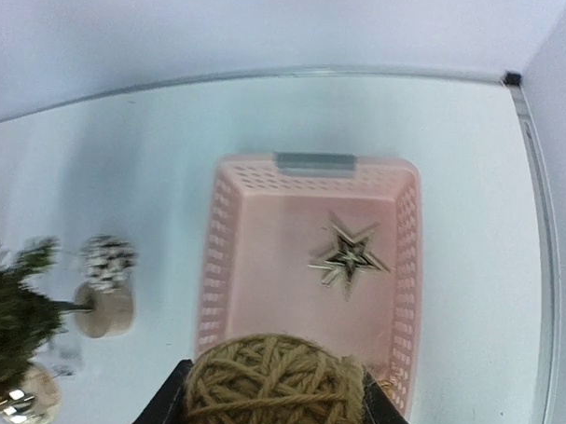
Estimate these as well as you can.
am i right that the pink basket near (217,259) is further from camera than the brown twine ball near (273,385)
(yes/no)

Yes.

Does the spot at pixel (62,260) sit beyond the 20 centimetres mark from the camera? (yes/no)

Yes.

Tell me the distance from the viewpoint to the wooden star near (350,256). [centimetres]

36.2 centimetres.

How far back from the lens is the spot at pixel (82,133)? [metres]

0.480 metres.

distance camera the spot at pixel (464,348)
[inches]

12.5 inches.

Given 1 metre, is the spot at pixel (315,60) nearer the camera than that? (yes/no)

Yes.

